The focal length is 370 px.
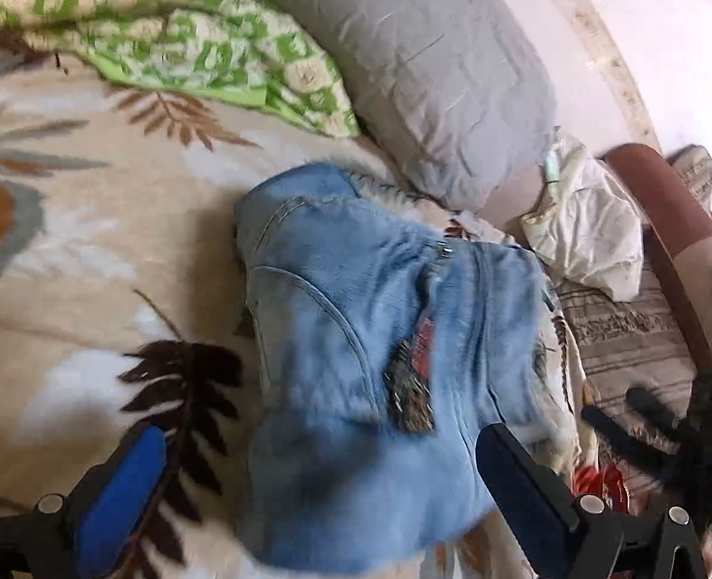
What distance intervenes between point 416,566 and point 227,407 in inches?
6.24

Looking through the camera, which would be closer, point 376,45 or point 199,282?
point 199,282

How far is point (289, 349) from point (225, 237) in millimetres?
111

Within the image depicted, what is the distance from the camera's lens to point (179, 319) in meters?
0.17

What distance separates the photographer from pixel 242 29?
318mm

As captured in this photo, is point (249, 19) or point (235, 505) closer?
point (235, 505)

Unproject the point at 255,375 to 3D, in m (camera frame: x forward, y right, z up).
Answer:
(0.186, -0.053, -0.046)

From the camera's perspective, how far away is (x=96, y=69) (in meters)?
0.21

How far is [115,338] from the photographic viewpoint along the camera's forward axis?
5.56 inches

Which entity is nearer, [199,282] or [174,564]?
[174,564]

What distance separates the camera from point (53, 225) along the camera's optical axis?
0.14 metres

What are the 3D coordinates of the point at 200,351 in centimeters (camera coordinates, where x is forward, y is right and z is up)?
(17.1, -7.8, -3.1)

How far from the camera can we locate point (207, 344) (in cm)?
17.5

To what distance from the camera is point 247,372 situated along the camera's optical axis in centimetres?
18.4

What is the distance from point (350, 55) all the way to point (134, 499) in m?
0.45

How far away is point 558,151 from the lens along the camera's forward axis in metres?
0.74

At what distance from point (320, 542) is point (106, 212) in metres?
0.20

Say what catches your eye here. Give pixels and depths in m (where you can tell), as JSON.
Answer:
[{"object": "cream cloth", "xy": [589, 221], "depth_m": 0.713}, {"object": "brown armrest", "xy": [667, 221]}]
